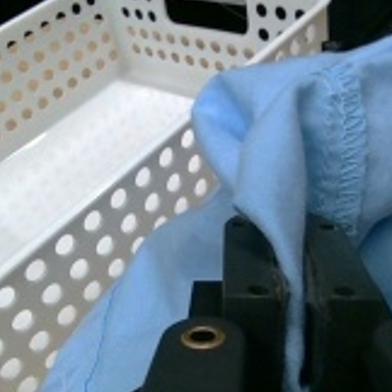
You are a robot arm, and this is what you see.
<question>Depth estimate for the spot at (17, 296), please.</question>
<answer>The depth is 7.9 in.</answer>
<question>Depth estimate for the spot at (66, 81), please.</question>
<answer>The depth is 16.4 in.</answer>
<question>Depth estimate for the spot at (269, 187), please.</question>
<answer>The depth is 3.6 in.</answer>
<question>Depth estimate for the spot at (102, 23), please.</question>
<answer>The depth is 16.8 in.</answer>
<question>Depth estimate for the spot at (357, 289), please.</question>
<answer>The depth is 3.0 in.</answer>
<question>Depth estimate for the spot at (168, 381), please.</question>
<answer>The depth is 2.4 in.</answer>
